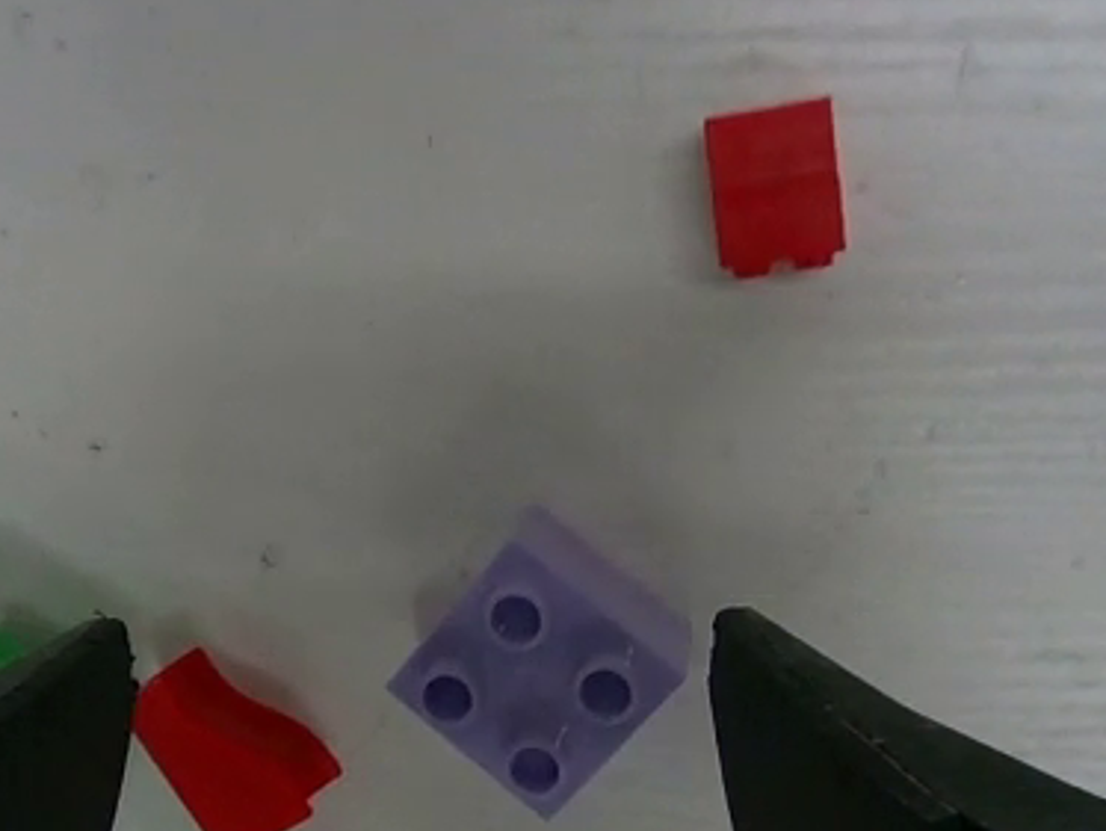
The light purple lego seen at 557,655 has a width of 3 centimeters.
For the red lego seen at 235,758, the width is 2 centimeters.
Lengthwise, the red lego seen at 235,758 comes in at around 3 centimeters.
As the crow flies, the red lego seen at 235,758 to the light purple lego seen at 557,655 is 6 centimeters.
